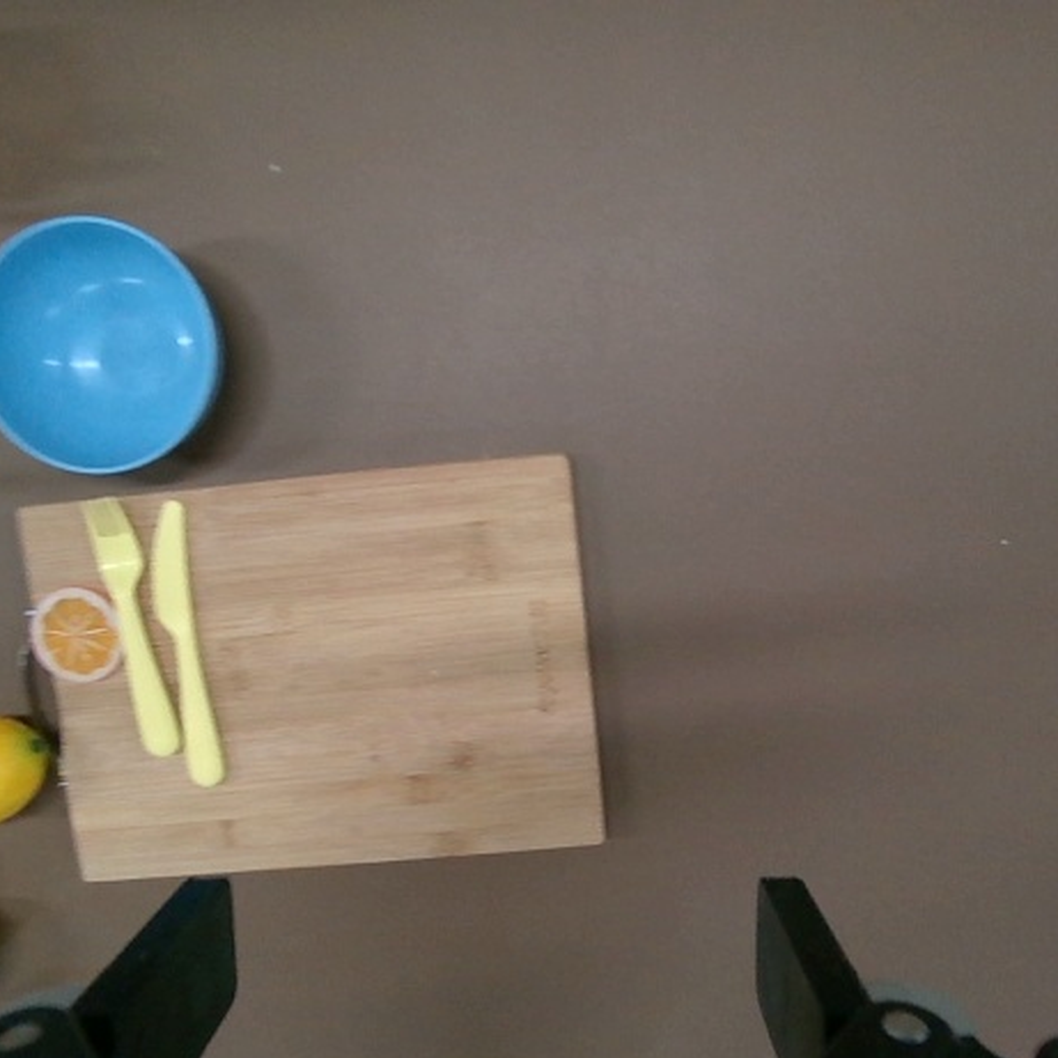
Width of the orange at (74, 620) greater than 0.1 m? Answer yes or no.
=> no
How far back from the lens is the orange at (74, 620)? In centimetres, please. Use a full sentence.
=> From the viewpoint of this photo, the orange at (74, 620) is 53.0 cm away.
